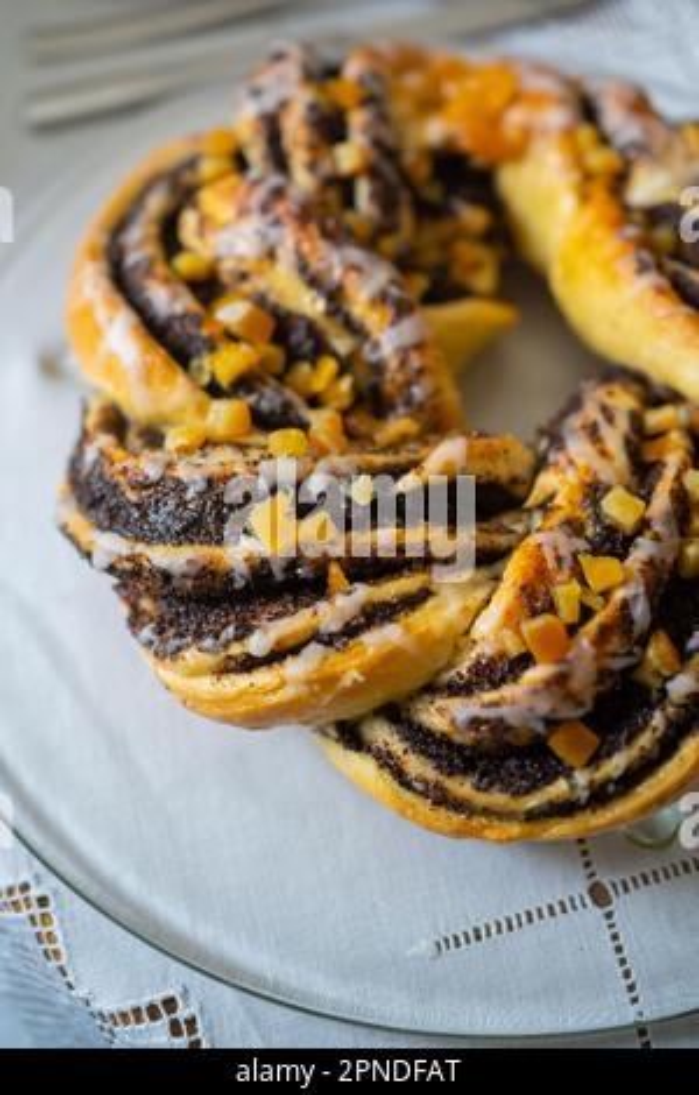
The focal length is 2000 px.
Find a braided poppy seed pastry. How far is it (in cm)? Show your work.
Position in the image: (266, 380)
Endpoints: (276, 59), (280, 721)
Size in the image = √((280 − 276)² + (721 − 59)²) = 662 px
Real size ≈ 17.0 cm
Distance = focal length × real size ÷ size in the image = 2000 × 17.0 ÷ 662 = 51.4 cm
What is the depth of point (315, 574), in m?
0.479
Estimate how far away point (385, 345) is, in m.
0.525
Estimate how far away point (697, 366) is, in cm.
51.5
